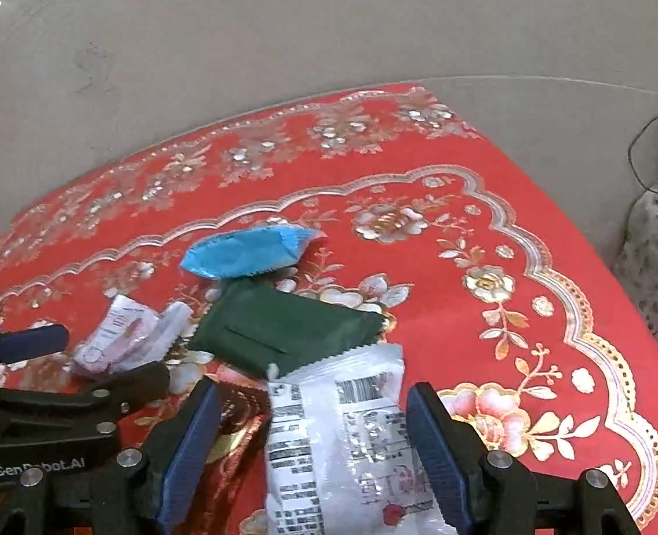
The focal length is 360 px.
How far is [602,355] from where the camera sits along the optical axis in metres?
0.128

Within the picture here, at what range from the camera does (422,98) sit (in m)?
0.431

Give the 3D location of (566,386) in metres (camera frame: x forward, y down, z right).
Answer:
(0.123, 0.048, 0.104)

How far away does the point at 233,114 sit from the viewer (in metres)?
0.552

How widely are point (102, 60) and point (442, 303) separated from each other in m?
0.638

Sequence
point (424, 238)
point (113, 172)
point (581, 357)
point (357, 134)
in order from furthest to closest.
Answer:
point (113, 172) → point (357, 134) → point (424, 238) → point (581, 357)

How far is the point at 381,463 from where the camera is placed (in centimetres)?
10.2

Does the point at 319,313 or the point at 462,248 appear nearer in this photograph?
the point at 319,313

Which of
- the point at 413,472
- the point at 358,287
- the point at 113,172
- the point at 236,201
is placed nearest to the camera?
the point at 413,472

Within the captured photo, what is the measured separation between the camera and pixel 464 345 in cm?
15.1

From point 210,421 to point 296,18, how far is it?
568 millimetres

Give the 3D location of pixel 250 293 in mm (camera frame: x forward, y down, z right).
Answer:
(189, 14, -42)

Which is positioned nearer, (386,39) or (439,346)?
(439,346)

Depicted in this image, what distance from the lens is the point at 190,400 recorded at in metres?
0.098

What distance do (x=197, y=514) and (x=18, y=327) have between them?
27.2 centimetres

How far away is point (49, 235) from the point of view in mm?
370

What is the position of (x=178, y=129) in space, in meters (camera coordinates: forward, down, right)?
(0.553, -0.247, -0.257)

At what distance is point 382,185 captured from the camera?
10.61 inches

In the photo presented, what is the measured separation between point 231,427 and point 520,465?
0.107 meters

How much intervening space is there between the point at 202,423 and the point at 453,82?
635 mm

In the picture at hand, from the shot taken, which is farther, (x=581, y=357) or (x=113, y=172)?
(x=113, y=172)

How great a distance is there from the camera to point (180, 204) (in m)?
0.321

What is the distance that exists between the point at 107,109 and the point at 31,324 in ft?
1.470
